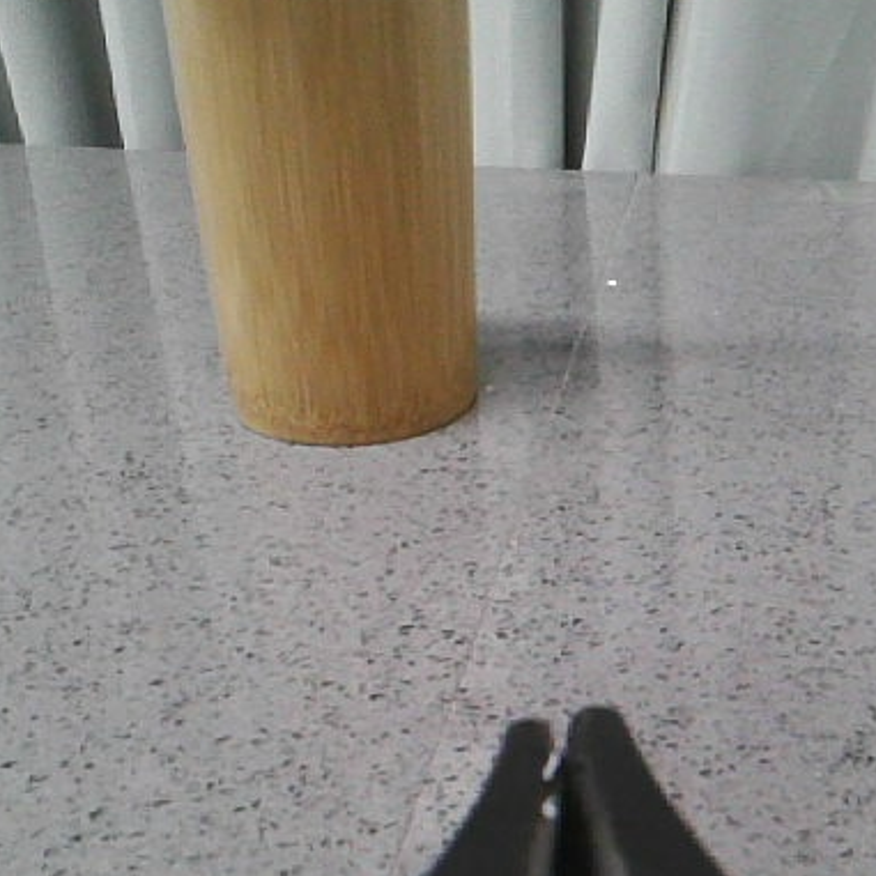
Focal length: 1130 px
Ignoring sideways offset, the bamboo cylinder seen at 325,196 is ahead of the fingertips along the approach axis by 211 millimetres.
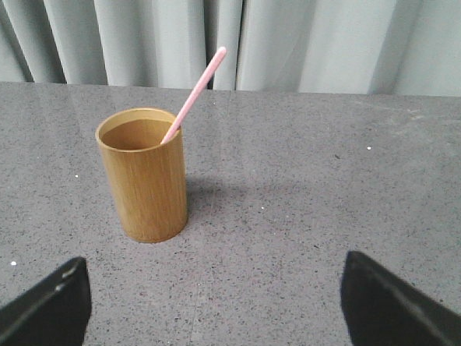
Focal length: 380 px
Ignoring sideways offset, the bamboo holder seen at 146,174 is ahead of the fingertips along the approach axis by 242 millimetres.
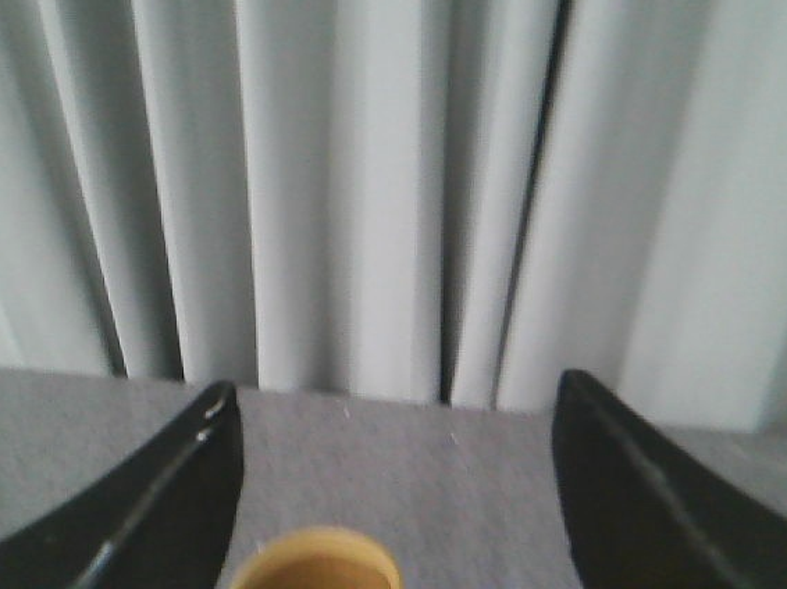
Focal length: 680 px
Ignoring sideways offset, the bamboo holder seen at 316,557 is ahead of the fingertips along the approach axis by 180 millimetres.
